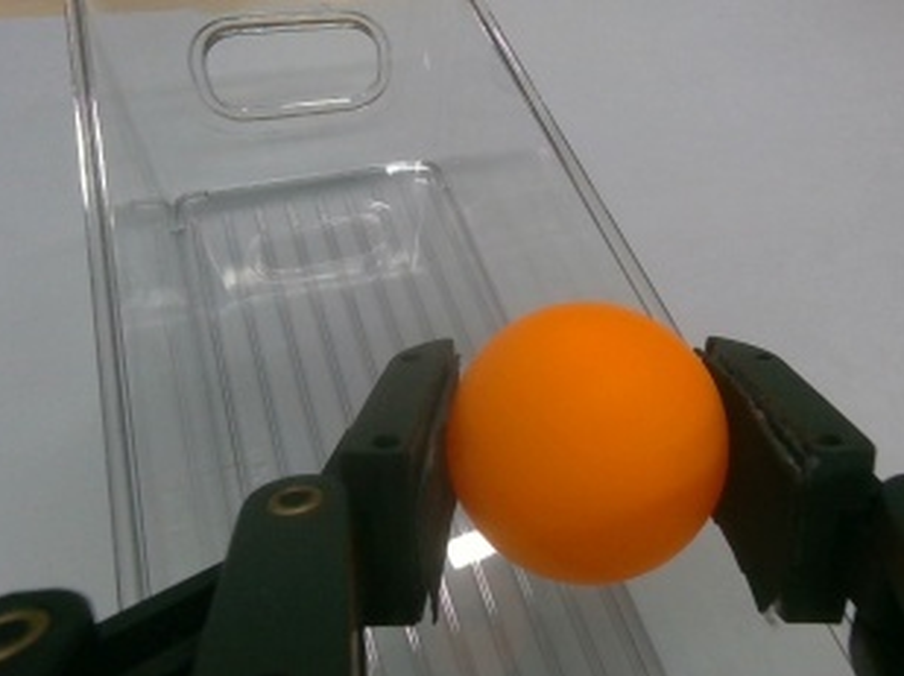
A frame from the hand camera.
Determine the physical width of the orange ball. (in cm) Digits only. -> 3.5
